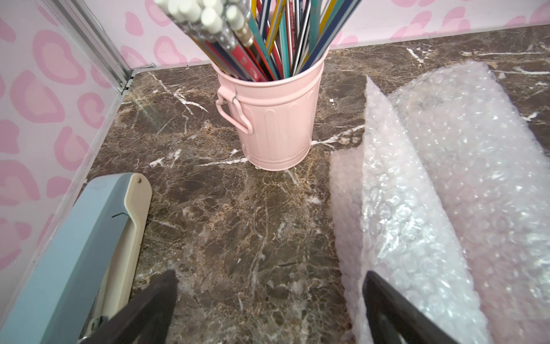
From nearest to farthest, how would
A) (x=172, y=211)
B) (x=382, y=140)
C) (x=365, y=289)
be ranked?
1. (x=365, y=289)
2. (x=382, y=140)
3. (x=172, y=211)

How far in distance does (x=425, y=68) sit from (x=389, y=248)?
0.300 meters

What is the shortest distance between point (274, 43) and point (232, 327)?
23.7 cm

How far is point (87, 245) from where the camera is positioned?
0.152m

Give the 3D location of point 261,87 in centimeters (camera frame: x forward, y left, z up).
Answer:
(13.5, 0.5, 5.5)

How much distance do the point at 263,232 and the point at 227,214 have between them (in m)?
0.044

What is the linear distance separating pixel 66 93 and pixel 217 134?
261 mm

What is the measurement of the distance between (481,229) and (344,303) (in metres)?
0.109

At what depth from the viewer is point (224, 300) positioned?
173 mm

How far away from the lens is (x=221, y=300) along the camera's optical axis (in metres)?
0.173

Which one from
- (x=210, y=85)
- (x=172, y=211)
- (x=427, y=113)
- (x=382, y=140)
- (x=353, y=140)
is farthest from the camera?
(x=210, y=85)

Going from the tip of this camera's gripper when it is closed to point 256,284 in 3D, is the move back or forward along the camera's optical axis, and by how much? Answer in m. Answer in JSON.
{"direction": "forward", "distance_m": 0.081}

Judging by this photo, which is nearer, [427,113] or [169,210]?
[427,113]

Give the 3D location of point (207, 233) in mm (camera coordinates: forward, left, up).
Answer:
(203, 65, -61)

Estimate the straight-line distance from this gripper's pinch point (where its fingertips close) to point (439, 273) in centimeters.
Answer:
10.2

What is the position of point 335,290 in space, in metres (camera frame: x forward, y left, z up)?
(0.168, -0.058, -0.097)

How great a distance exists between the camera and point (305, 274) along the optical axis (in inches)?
6.93

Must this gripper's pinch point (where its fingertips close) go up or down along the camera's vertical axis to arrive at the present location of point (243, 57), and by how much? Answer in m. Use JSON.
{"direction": "up", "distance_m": 0.109}

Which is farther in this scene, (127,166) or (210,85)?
(210,85)

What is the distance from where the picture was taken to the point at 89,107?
0.339 metres

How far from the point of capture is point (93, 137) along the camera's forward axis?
0.343 metres

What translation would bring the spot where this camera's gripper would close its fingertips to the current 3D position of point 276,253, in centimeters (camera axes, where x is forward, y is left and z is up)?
(9.2, -0.7, -2.4)

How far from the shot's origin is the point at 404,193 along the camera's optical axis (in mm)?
128

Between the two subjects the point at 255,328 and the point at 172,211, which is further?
the point at 172,211

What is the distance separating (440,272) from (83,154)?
474 millimetres

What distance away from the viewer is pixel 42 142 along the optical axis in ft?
0.895

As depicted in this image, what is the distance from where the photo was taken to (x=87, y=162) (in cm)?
32.4
